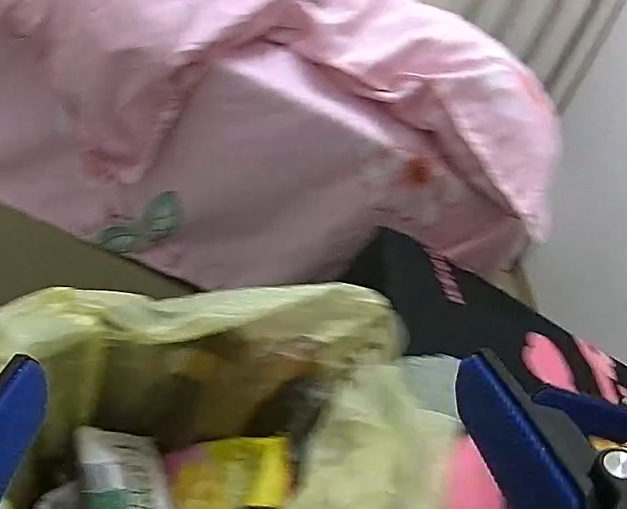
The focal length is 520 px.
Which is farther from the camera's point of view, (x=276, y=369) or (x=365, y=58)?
(x=365, y=58)

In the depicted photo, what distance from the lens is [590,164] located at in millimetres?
1726

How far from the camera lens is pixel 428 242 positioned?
20.62 inches

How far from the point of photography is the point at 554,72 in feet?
6.705

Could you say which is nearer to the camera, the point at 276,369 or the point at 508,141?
the point at 276,369

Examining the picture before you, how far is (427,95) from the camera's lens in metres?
0.462

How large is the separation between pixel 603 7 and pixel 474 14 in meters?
0.639

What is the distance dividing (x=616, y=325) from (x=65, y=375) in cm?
143.0

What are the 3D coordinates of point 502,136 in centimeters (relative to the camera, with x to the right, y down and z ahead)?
(18.0, -10.8, 45.2)

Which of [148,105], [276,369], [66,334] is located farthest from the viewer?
[148,105]

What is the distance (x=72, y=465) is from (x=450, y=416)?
240 mm

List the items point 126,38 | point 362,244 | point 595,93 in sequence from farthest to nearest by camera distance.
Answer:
1. point 595,93
2. point 362,244
3. point 126,38

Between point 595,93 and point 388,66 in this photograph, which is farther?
point 595,93

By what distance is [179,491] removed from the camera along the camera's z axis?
30.7 centimetres

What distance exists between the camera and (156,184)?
52.2 centimetres

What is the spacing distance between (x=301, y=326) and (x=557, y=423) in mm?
221

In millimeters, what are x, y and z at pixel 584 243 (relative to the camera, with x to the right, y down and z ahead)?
(929, -25, 1583)

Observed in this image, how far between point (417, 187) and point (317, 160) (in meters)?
0.101

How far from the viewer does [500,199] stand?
460 mm

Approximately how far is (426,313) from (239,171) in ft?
0.781

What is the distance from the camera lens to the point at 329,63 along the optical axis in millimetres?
492

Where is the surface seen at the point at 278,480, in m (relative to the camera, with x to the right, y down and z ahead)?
(-0.016, 0.125, 0.265)

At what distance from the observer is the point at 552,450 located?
0.261 feet
